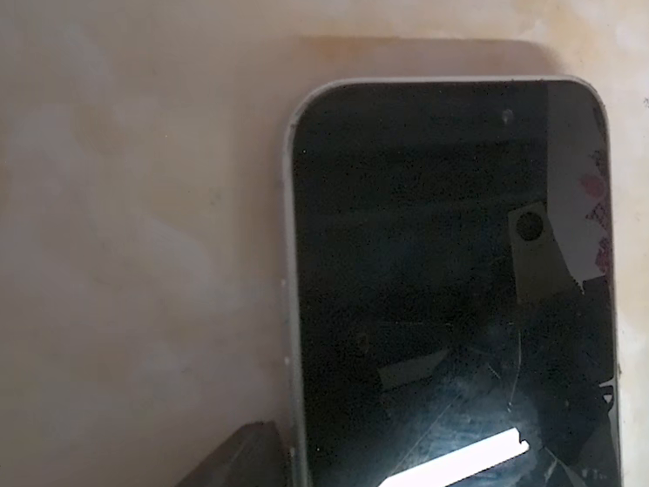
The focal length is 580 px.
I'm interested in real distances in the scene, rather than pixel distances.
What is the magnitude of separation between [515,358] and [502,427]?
0.013 meters

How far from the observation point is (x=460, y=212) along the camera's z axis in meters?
0.113

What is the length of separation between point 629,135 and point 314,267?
8.7 cm

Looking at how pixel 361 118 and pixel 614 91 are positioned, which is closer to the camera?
pixel 361 118

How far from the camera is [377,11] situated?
4.30 inches

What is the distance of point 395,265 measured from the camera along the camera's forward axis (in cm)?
11.0

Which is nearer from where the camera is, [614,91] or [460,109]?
[460,109]

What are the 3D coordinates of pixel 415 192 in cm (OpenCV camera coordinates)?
(1.7, -0.9, 10.9)

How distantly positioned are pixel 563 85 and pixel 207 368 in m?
0.082

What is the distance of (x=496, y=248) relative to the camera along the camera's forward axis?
0.381 ft

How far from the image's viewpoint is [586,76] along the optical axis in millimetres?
127

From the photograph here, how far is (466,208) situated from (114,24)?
0.210 feet

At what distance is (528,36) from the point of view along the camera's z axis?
0.394 feet

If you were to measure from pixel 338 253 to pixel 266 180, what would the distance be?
0.017 m

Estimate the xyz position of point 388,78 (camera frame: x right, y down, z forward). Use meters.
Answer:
(0.012, -0.029, 0.112)

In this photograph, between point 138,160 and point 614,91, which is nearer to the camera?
point 138,160

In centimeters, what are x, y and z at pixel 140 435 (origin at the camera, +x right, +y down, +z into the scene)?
(-2.5, 2.5, 10.7)

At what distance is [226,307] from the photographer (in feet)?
0.356

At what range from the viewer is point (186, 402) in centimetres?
10.9

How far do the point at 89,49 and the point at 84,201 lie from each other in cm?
2.1

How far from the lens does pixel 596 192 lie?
12.1 centimetres
